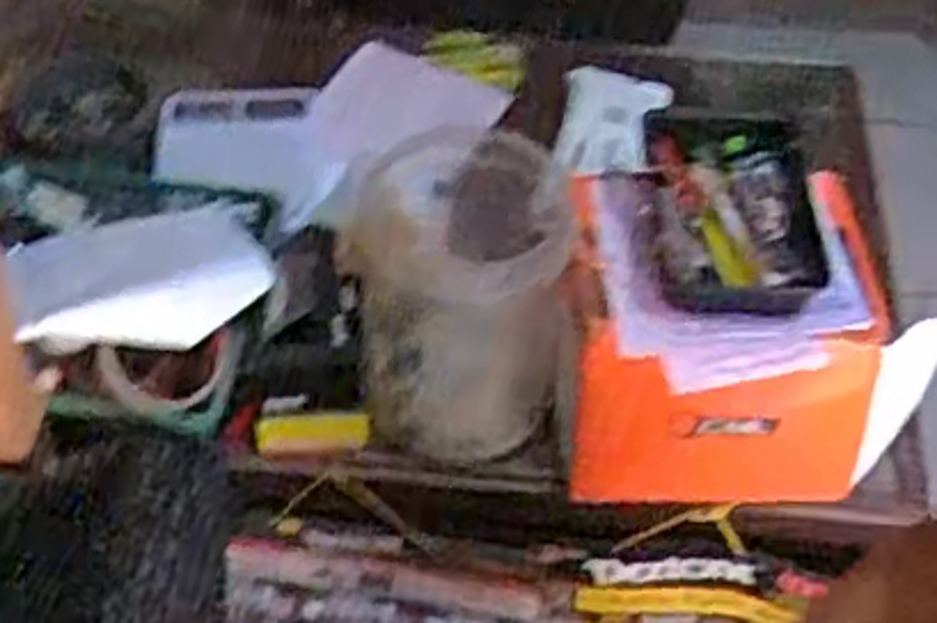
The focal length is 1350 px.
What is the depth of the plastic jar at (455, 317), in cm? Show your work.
Endpoints: (455, 126), (455, 464)
Actual size ≈ 23.9 cm
Size in the image = 464 - 126 = 338 px
Depth = focal length × actual size / size in the image = 1350 × 23.9 / 338 = 95.5 cm
